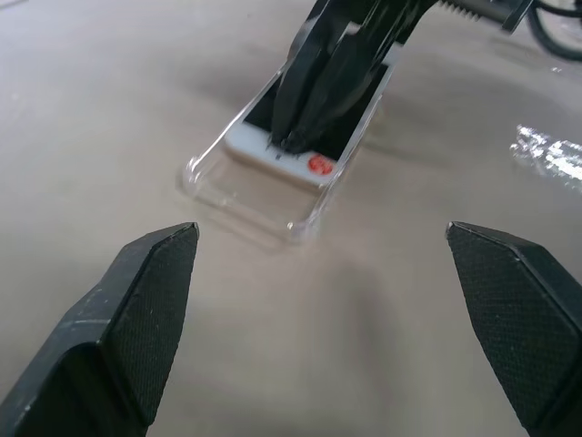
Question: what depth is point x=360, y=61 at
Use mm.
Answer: 142 millimetres

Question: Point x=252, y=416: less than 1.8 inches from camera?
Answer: no

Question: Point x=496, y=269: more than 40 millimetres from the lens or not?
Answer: yes

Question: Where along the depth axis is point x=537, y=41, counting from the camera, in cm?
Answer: 29.1 centimetres

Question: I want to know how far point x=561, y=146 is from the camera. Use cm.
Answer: 20.2 centimetres

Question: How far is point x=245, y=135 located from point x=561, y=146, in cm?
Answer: 18.0 centimetres

